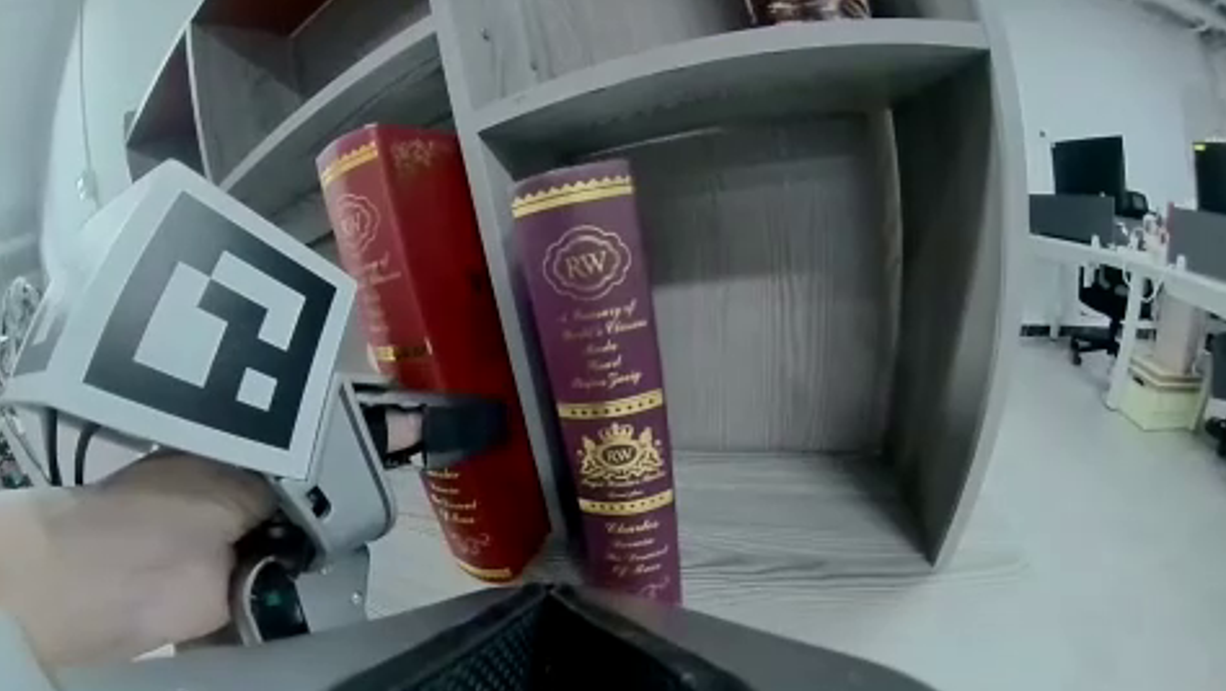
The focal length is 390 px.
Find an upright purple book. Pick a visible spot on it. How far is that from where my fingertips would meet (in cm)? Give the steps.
Where the fingertips would meet: at (536, 574), depth: about 10.7 cm
Upright purple book: at (601, 376), depth: about 14.0 cm
Ahead = object depth - fingertip depth = 14.0 - 10.7 = 3.3 cm
Right of the fingertips: about 2.2 cm
Down from the fingertips: about -5.8 cm
Distance = sqrt(ahead^2 + right^2 + down^2) = sqrt(3.3^2 + 2.2^2 + (-5.8)^2) = 7.0 cm
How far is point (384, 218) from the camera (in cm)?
16.3
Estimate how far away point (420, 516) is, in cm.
32.9
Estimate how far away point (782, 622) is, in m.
0.173
